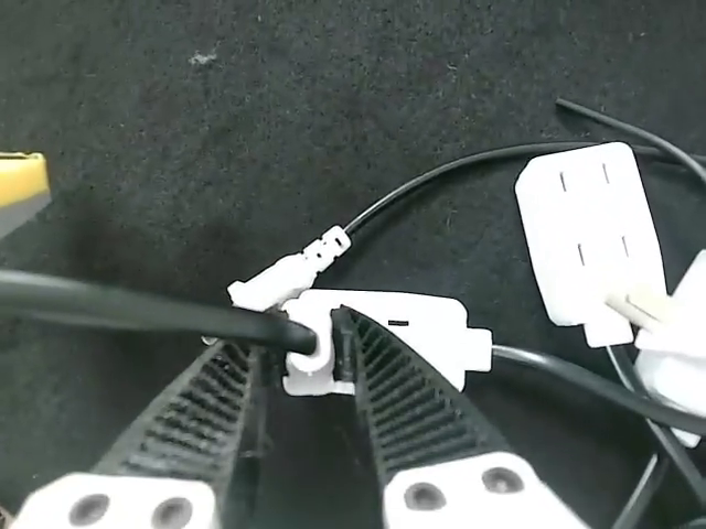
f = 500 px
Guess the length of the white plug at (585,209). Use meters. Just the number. 0.06
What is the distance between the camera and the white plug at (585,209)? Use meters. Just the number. 0.14
